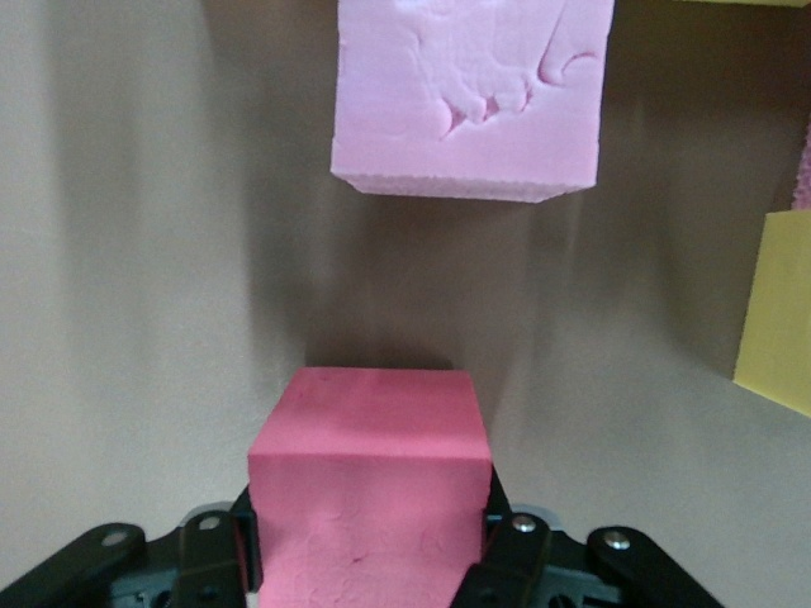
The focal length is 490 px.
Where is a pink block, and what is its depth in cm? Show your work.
Position in the image: (370, 461)
Edges: (250, 487), (488, 487)
Span in the image = 488 - 250 = 238 px
Actual span: about 5.7 cm
Distance from the camera = focal length * actual span / span in the image = 490 * 5.7 / 238 = 11.7 cm
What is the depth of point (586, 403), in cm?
17.6
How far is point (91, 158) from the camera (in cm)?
16.9
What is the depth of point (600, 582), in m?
0.10
